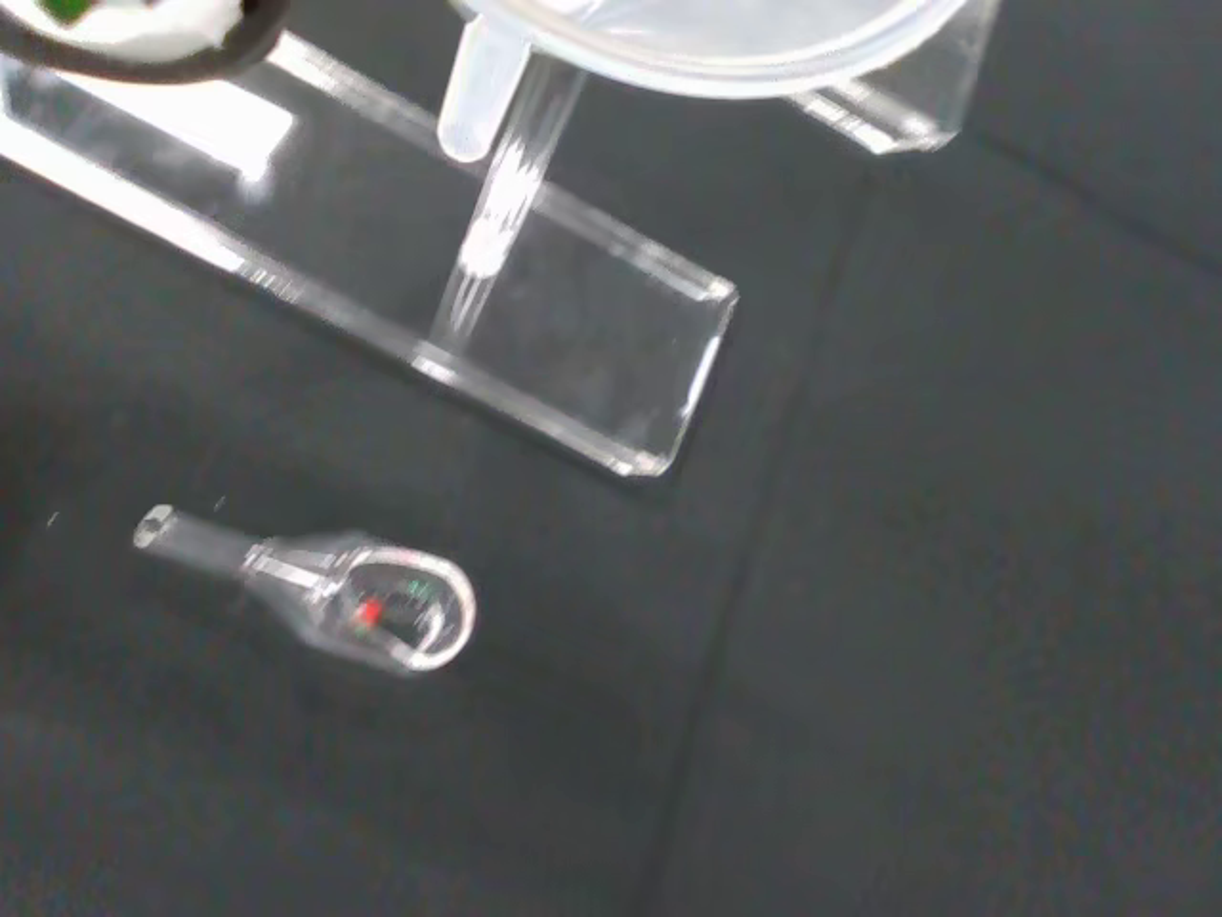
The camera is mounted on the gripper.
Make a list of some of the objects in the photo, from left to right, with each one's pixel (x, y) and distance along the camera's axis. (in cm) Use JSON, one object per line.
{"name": "clear acrylic stand", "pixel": [300, 178], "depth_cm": 44.6}
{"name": "clear acrylic stand", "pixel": [919, 102], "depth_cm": 29.5}

